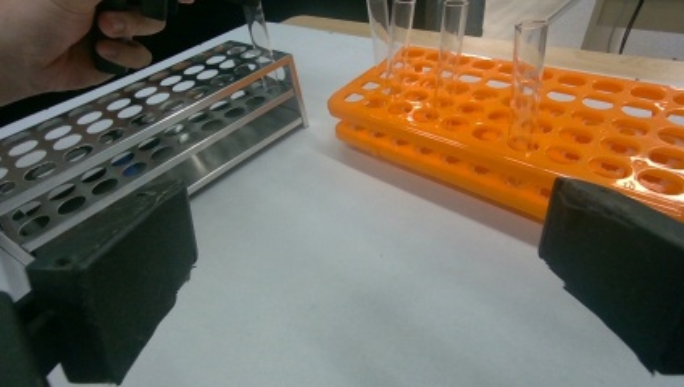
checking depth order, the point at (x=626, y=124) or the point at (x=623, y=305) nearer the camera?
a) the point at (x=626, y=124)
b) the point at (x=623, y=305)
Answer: b
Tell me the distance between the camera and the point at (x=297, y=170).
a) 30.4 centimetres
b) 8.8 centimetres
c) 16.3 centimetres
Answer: a
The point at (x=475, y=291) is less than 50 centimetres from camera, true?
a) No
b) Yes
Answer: b
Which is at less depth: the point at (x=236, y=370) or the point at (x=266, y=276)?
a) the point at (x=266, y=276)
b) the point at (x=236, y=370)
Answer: b
